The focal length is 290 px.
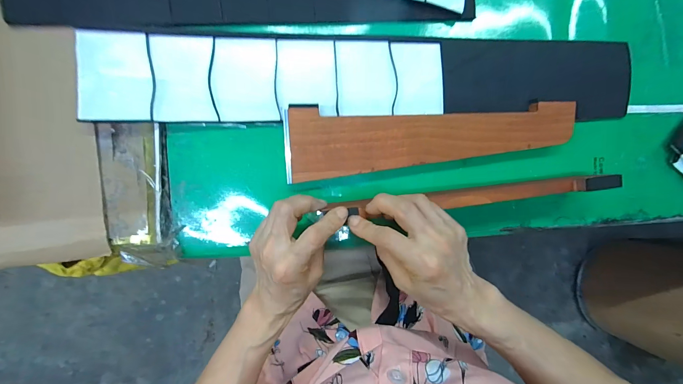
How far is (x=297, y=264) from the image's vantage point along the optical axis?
23.8 cm

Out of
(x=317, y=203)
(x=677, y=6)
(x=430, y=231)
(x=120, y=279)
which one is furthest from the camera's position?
(x=120, y=279)

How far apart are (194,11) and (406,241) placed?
0.32 metres

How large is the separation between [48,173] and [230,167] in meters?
0.19

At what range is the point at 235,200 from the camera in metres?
0.33

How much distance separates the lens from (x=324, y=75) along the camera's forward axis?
0.33 meters

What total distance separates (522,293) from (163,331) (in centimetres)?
129.4

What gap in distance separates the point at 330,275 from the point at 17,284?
1.13 m

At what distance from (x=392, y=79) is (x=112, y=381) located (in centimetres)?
122.6

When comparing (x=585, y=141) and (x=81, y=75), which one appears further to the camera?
(x=585, y=141)

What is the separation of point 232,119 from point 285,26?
12.1cm

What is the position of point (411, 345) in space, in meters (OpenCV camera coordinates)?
(0.071, 0.154, 0.296)

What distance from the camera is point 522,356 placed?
24.9cm

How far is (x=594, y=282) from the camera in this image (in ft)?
3.79

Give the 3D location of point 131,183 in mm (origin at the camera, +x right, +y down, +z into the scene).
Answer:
(-220, -9, 309)

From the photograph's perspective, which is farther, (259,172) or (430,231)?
(259,172)

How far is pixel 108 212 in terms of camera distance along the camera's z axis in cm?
30.4

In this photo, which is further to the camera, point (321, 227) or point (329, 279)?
point (329, 279)

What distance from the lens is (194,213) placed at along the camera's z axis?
0.32 meters

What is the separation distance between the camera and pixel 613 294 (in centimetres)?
109.0

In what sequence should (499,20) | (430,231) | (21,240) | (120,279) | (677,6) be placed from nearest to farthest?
(430,231), (21,240), (499,20), (677,6), (120,279)

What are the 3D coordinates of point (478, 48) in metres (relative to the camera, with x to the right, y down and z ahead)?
(0.170, -0.179, 0.365)

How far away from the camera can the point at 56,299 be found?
0.92 m
